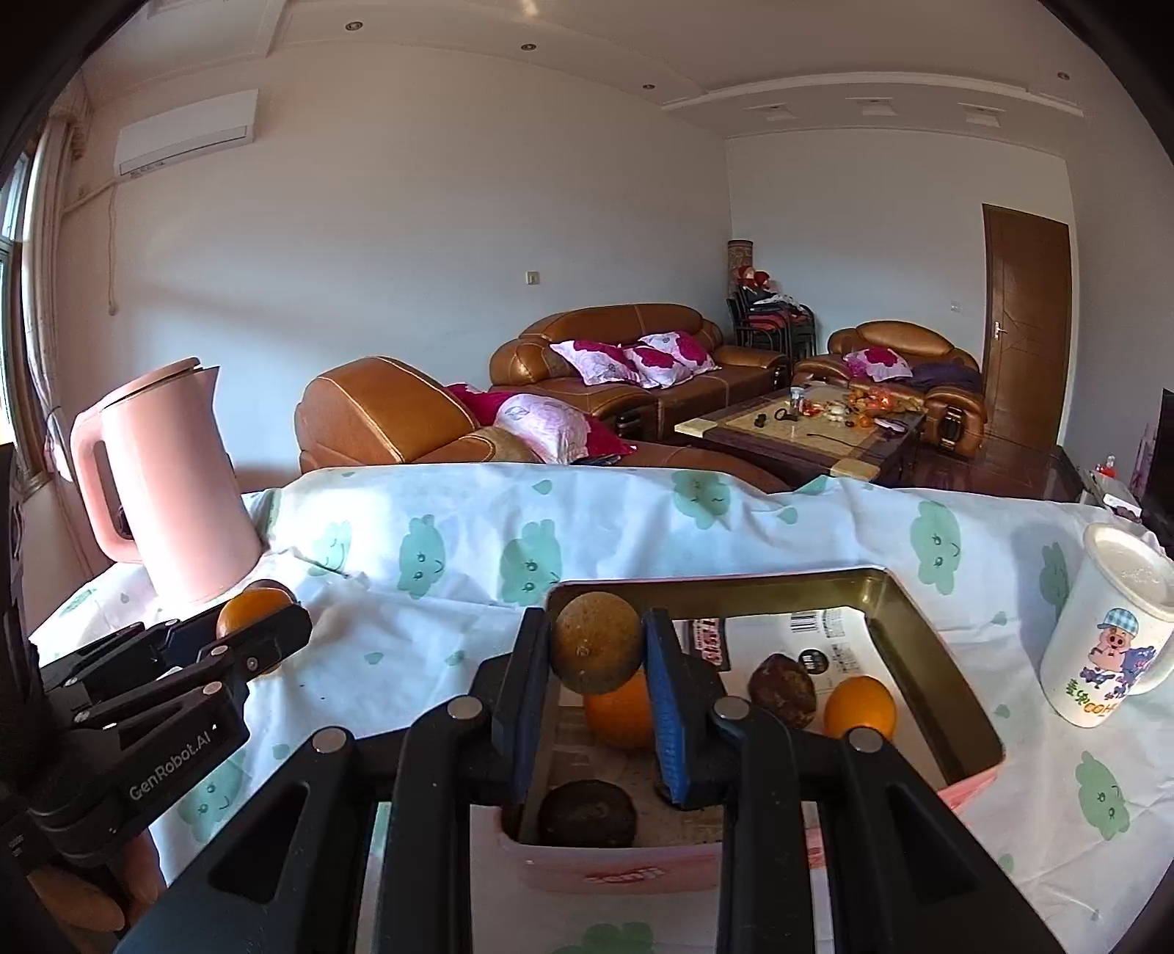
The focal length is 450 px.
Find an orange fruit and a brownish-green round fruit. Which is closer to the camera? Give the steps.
Orange fruit: at (862, 700), depth: about 16.2 cm
Brownish-green round fruit: at (596, 641), depth: about 10.8 cm
Comparison: 10.8 < 16.2
Closer: brownish-green round fruit
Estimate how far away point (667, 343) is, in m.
2.901
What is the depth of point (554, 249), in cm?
267.8
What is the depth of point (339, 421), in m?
1.256
